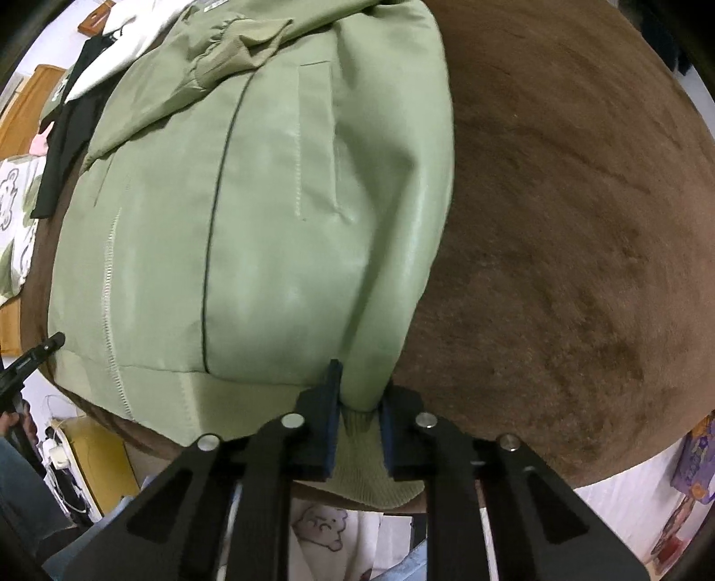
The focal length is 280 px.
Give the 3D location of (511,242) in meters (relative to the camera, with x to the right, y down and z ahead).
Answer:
(0.072, -0.026, 0.112)

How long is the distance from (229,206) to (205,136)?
2.94 inches

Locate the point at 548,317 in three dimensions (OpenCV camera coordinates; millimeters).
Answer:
(89, 9, 105)

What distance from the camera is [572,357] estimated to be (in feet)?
0.325

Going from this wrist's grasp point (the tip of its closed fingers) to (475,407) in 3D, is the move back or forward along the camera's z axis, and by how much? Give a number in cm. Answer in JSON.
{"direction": "back", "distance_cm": 2.0}

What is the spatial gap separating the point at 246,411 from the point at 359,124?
0.504 ft

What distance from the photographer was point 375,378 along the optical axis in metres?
0.098

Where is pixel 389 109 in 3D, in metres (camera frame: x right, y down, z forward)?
(0.016, -0.087, 0.106)

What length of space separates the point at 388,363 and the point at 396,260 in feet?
0.123

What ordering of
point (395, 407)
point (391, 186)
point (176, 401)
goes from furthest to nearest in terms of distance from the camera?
point (176, 401), point (391, 186), point (395, 407)

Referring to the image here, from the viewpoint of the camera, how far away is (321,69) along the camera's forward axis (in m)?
0.134

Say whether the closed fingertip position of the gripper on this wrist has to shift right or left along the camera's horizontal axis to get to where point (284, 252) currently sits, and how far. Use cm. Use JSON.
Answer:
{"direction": "left", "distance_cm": 3.4}

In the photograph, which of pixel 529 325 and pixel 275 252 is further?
pixel 275 252

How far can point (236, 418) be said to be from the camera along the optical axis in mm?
122

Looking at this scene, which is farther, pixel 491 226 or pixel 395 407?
pixel 491 226

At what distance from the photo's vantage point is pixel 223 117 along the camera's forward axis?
14.9 cm

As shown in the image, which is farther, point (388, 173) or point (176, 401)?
point (176, 401)

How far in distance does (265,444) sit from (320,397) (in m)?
0.030

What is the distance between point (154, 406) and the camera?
0.136m

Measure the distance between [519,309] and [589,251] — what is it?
0.177ft

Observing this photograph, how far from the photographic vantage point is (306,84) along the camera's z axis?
135mm

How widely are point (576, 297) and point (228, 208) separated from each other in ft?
0.619

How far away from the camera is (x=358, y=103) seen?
116 mm

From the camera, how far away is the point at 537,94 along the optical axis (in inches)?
4.39

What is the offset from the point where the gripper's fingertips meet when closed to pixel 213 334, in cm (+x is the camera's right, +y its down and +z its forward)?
(-7.6, -1.7, 0.2)

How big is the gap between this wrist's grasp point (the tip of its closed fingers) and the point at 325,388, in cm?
3.4

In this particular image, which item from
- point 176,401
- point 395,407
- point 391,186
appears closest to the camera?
point 395,407
